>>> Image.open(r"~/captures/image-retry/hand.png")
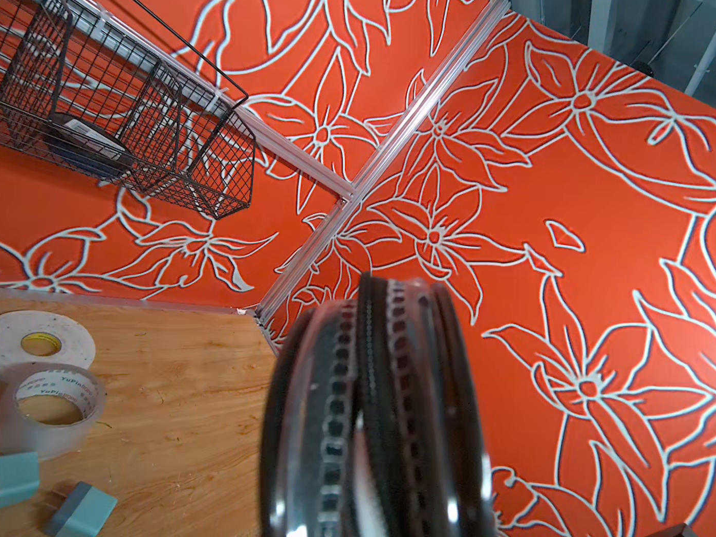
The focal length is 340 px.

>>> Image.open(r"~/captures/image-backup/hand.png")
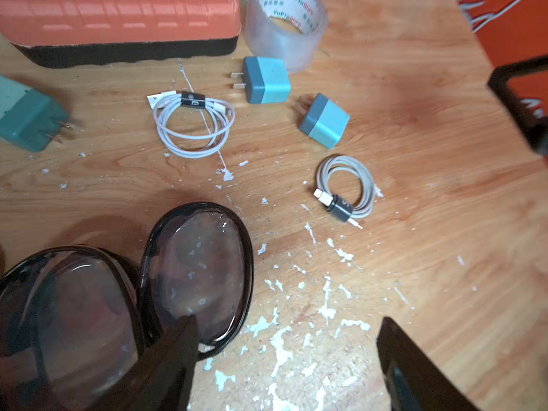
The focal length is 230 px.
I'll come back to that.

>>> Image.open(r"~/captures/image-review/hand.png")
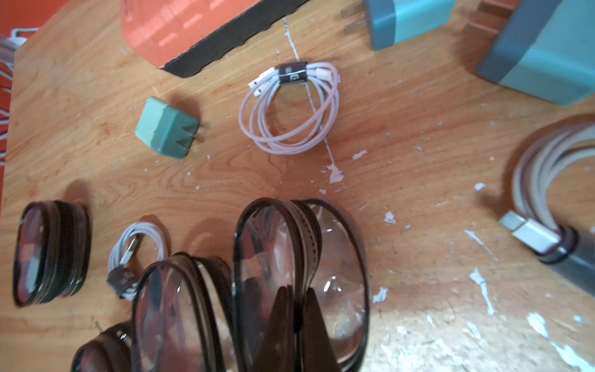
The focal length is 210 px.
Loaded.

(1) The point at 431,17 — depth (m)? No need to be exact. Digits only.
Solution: 0.12
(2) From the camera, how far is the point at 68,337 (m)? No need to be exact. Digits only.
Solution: 0.25
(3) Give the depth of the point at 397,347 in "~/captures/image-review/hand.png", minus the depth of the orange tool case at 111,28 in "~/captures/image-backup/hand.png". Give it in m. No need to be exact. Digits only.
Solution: -0.07
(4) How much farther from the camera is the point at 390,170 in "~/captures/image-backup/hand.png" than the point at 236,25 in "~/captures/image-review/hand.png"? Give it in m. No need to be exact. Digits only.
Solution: 0.11
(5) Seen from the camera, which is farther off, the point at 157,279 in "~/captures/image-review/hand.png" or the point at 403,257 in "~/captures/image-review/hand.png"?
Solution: point at 157,279 in "~/captures/image-review/hand.png"
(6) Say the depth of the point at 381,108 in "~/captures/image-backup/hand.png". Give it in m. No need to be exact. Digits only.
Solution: 0.30
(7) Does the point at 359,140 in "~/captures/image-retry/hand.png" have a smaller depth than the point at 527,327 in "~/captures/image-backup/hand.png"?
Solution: No
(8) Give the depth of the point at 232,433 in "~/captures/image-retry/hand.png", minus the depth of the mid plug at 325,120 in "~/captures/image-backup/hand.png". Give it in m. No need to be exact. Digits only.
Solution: 0.37
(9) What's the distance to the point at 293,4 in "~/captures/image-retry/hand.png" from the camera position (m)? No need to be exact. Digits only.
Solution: 0.55
